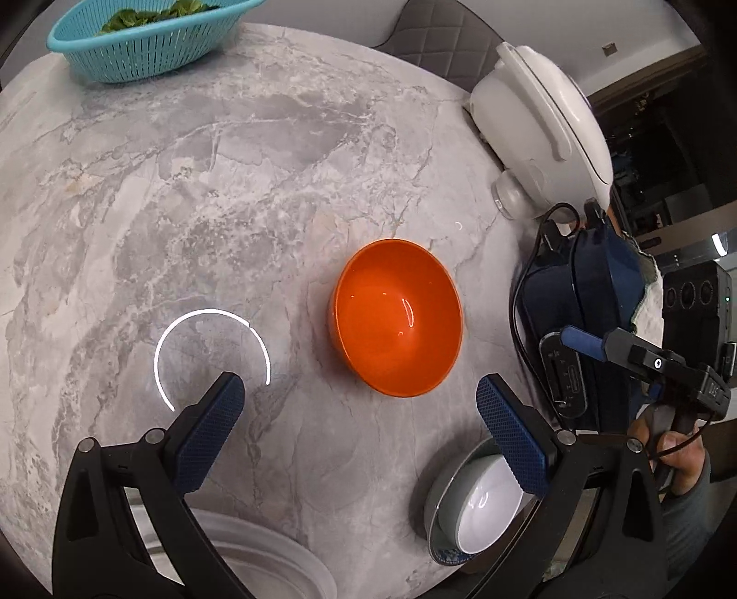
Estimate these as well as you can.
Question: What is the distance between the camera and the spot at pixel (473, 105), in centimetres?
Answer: 36.9 centimetres or so.

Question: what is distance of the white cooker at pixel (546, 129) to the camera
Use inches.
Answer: I'd estimate 11.4 inches.

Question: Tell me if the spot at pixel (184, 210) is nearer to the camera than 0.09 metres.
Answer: No

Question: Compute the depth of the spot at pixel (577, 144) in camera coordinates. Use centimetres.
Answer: Its depth is about 27.0 centimetres.

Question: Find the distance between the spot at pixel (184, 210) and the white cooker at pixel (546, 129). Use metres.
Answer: Looks like 0.451 metres.

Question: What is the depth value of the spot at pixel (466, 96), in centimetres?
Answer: 44.5 centimetres or so.

